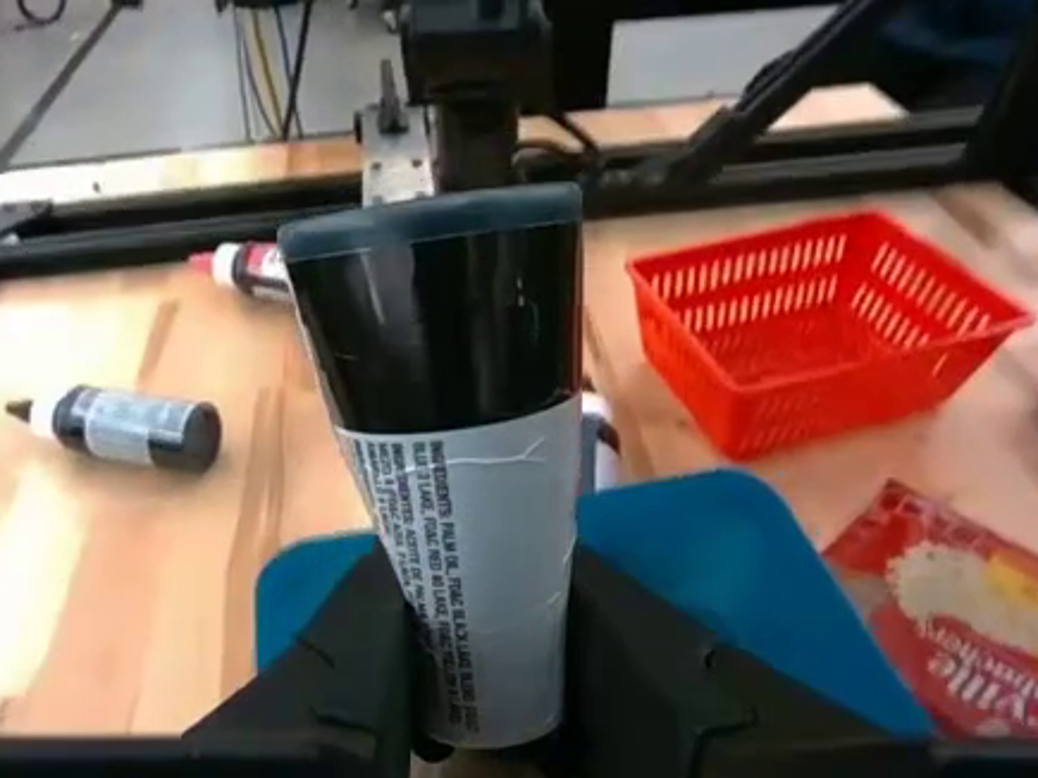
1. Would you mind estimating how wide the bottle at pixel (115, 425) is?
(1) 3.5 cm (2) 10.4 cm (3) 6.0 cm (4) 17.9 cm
(1)
